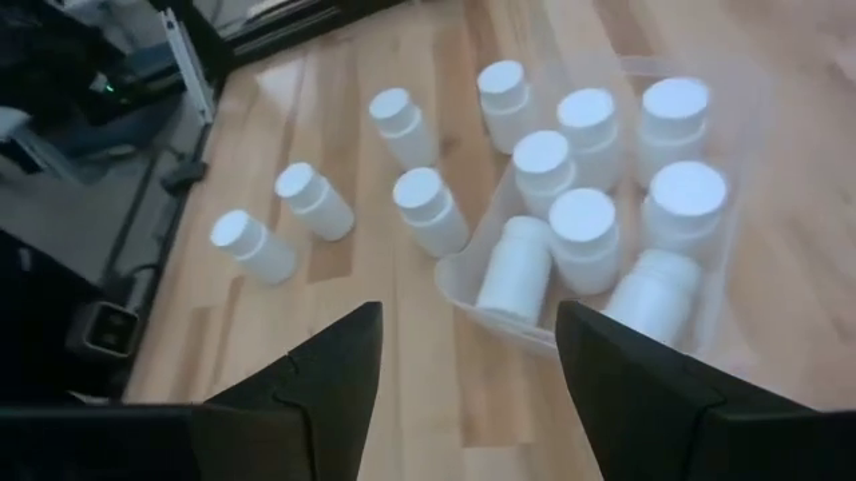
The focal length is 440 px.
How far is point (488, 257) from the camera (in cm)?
33.0
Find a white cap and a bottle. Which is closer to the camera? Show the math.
White cap: at (676, 99), depth: about 26.0 cm
Bottle: at (308, 193), depth: about 35.2 cm
Compare the depths: 26.0 < 35.2
Answer: white cap
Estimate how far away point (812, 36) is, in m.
0.335
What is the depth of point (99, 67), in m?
0.693
